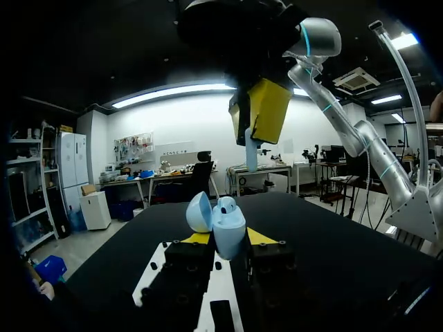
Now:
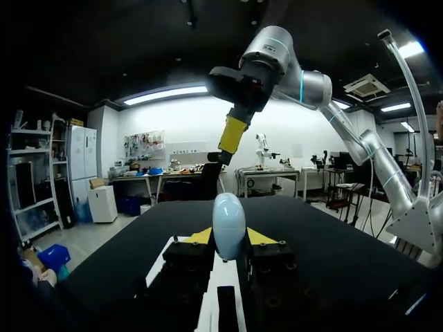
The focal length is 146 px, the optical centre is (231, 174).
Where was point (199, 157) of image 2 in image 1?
[189, 157]
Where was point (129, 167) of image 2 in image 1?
[119, 171]
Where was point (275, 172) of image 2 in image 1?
[266, 169]
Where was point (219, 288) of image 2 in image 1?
[212, 302]
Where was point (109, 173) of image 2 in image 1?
[100, 178]
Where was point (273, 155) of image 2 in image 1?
[264, 151]
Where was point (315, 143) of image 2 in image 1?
[306, 138]
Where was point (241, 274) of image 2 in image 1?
[237, 281]
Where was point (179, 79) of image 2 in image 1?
[166, 80]
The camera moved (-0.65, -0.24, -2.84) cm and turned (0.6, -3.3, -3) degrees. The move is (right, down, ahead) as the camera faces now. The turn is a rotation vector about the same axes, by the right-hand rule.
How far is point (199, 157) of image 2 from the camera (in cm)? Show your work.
Same point in image 1: (189, 157)
Lens distortion: small
With the camera's turn undone = (189, 157) rotated by (-0.6, 3.3, 3) degrees = (199, 157)
Shift in x = 199 - 199 = 0 px, too small to triangulate
Estimated depth ≈ 302.0 cm
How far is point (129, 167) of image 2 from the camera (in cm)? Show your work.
Same point in image 1: (119, 171)
Lens distortion: too large to triangulate
Estimated depth ≈ 283.5 cm
